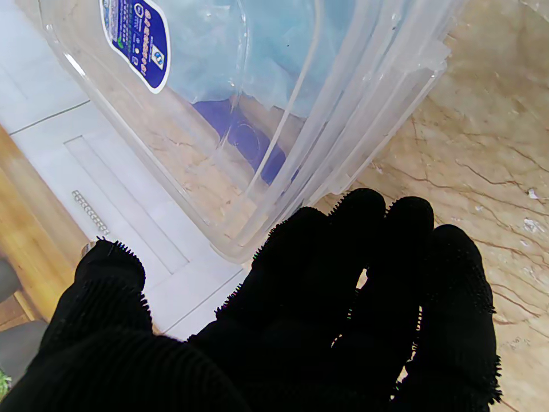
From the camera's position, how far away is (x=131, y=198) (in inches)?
16.09

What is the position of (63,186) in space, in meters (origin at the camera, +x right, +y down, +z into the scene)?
(-0.277, -0.025, 0.394)

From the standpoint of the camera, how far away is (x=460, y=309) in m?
0.095

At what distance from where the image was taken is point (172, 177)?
40.9 centimetres

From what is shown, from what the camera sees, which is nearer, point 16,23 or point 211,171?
point 211,171

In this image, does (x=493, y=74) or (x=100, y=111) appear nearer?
(x=493, y=74)

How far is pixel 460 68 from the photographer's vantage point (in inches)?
5.63

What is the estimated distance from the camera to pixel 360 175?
0.669ft

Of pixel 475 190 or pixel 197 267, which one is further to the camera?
pixel 197 267

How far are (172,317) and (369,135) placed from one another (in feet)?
0.935

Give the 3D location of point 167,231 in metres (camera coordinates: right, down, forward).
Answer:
(-0.139, 0.033, 0.396)

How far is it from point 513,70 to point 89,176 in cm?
44.7

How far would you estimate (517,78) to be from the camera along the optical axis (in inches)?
5.19

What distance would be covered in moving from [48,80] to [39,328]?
382mm

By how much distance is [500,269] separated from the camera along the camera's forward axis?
6.72 inches

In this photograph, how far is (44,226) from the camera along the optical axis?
0.357 metres

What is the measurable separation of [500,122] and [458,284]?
8.5 cm
